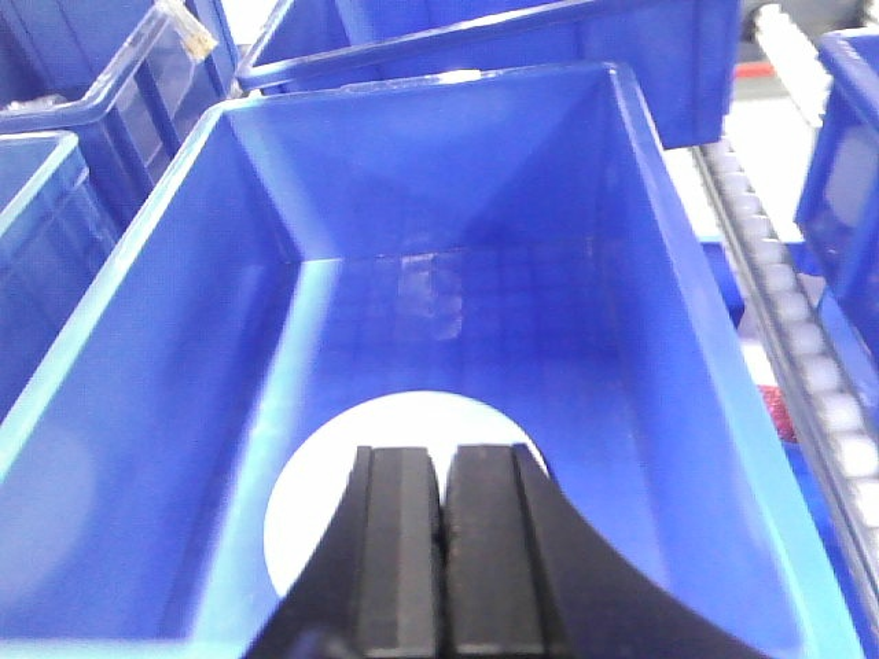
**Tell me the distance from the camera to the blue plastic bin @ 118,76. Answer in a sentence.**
The blue plastic bin @ 118,76 has a depth from the camera of 648 mm.

